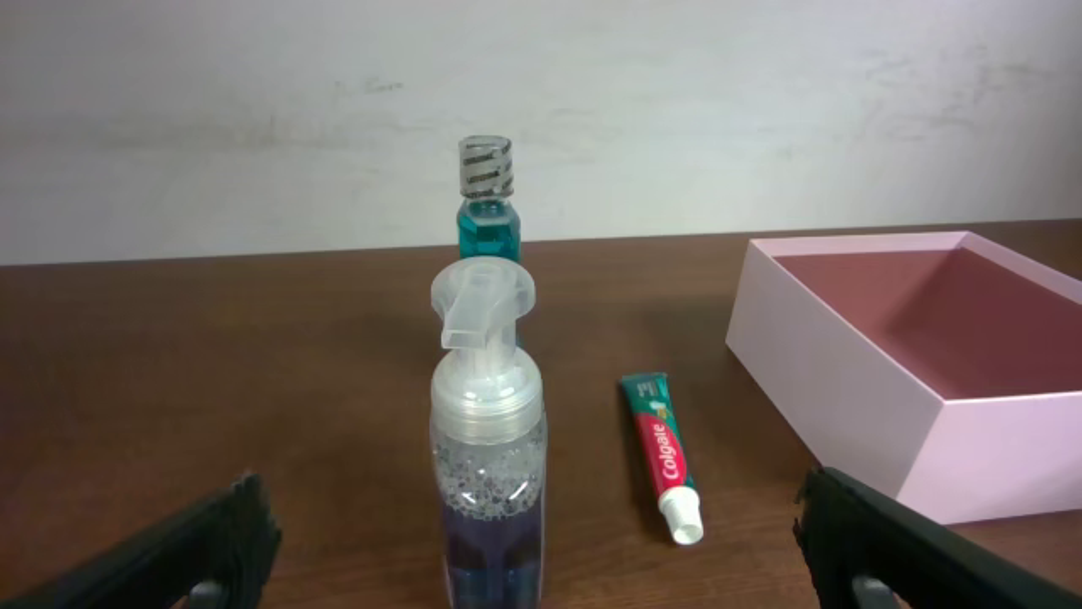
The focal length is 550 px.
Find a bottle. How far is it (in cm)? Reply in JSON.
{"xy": [486, 430], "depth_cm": 17.7}
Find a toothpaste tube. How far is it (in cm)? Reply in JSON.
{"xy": [644, 386], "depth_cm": 37.4}
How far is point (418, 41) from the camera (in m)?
0.53
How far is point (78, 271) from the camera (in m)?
0.55
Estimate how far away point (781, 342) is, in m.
0.38
